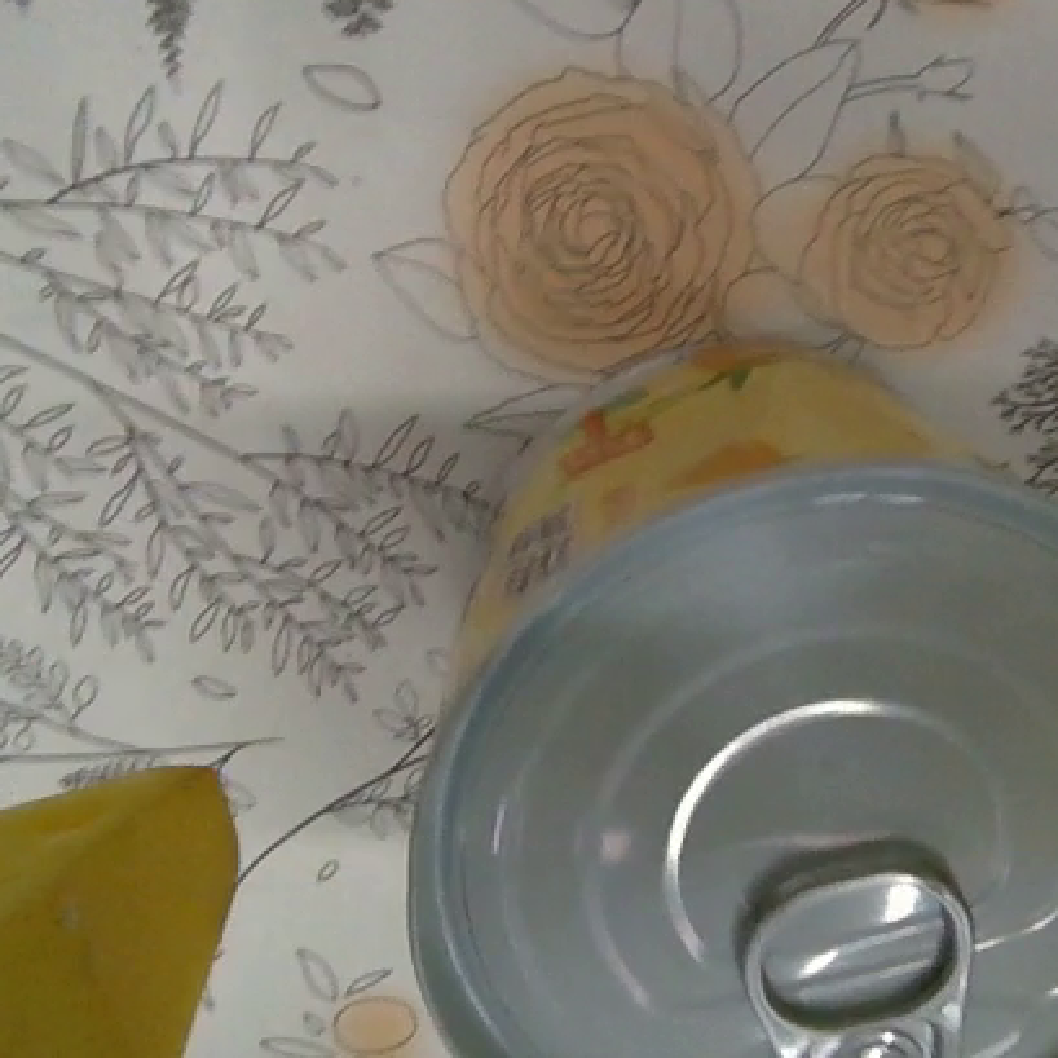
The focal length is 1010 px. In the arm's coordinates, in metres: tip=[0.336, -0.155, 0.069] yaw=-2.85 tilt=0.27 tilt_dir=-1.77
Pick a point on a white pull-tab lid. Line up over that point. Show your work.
White pull-tab lid: pixel (860, 940)
Where the gripper would land: (700, 807)
Gap right in the picture ≈ 0.013 m
Gap up in the picture ≈ -0.010 m
Picture right, in the arm's axes = (cos(yaw), sin(yaw)) = (cos(-2.85), sin(-2.85)) = (-0.958, -0.287)
Picture up, in the arm's axes = (-sin(yaw), cos(yaw)) = (0.287, -0.958)
Move = gap right × picture right + gap up × picture up = 0.013 × (-0.958, -0.287) + (-0.010) × (0.287, -0.958) = (-0.015, 0.006) m
Target = tip + move = (0.336, -0.155) + (-0.015, 0.006) = (0.321, -0.149) m
Length of the move = √((-0.015)² + 0.006²) = 0.016 m
Lined up before moving (within 0.02 m)? 0.016 < 0.02, so yes
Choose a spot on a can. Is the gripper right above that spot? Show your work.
Can: pixel (818, 728)
Where the gripper would land: (700, 807)
Gap right in the picture ≈ 0.009 m
Gap up in the picture ≈ 0.012 m
Picture right, in the arm's axes = (cos(yaw), sin(yaw)) = (cos(-2.85), sin(-2.85)) = (-0.958, -0.287)
Picture up, in the arm's axes = (-sin(yaw), cos(yaw)) = (0.287, -0.958)
Move = gap right × picture right + gap up × picture up = 0.009 × (-0.958, -0.287) + 0.012 × (0.287, -0.958) = (-0.005, -0.014) m
Target = tip + move = (0.336, -0.155) + (-0.005, -0.014) = (0.331, -0.169) m
Length of the move = √((-0.005)² + (-0.014)²) = 0.015 m
Lined up (within 0.02 m)? 0.015 < 0.02, so yes
